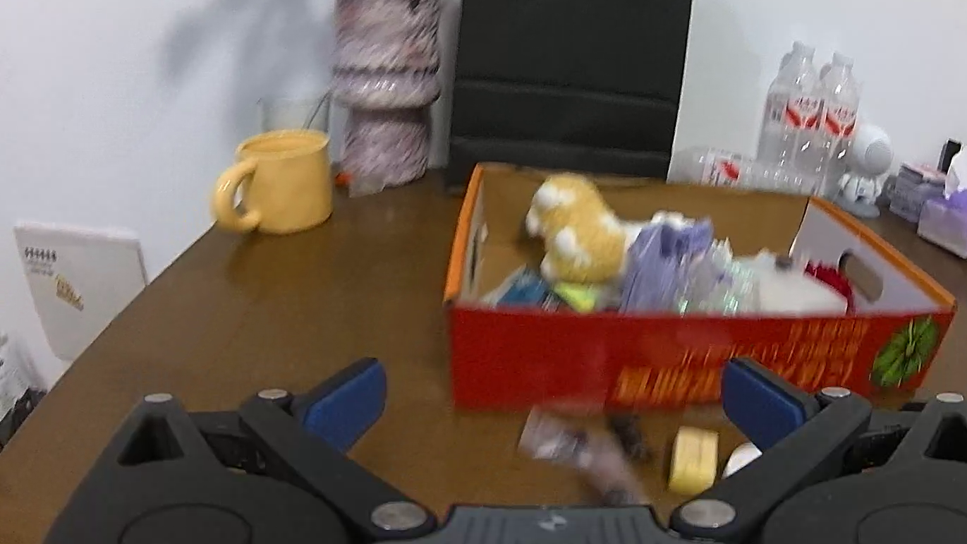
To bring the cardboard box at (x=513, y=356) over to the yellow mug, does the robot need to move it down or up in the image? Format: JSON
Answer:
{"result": "up"}
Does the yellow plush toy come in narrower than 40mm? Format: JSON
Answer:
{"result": false}
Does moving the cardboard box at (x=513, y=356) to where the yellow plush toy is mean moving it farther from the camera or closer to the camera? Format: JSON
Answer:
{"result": "farther"}
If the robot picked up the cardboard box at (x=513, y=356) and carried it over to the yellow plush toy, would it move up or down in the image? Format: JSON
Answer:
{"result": "up"}
